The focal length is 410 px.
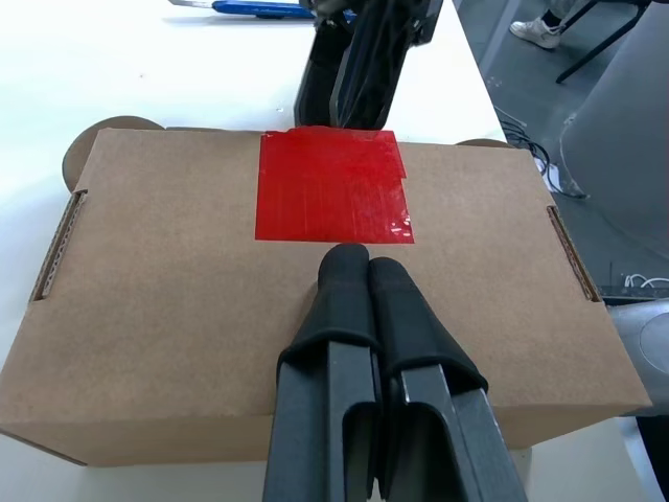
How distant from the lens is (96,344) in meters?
0.099

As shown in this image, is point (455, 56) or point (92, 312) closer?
point (92, 312)

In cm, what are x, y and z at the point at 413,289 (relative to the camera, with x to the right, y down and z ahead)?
(1.8, 0.8, 9.2)

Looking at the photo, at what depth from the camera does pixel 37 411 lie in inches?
3.52

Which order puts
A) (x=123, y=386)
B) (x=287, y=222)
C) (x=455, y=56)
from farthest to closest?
(x=455, y=56) > (x=287, y=222) > (x=123, y=386)

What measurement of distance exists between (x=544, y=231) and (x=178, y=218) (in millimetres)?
120

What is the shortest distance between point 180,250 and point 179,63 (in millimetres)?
205

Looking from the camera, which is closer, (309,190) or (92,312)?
(92,312)

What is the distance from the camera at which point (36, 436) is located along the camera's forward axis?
0.098 meters

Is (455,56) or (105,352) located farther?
(455,56)

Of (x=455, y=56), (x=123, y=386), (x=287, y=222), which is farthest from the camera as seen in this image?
(x=455, y=56)

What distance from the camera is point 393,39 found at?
0.488ft

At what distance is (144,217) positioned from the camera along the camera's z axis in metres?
0.123

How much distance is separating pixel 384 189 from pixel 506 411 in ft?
0.257

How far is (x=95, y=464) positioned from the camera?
4.46 inches

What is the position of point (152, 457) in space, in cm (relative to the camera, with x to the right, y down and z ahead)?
(-5.0, 5.6, 11.1)

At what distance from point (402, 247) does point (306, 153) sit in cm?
5.2

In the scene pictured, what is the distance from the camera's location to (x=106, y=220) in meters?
0.121

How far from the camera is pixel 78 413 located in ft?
0.295

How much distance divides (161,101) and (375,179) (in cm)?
16.3

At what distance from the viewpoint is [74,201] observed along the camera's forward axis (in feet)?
0.406

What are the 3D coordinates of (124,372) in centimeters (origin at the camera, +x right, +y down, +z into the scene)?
(-4.9, 2.8, 9.5)

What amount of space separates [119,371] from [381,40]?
0.445ft
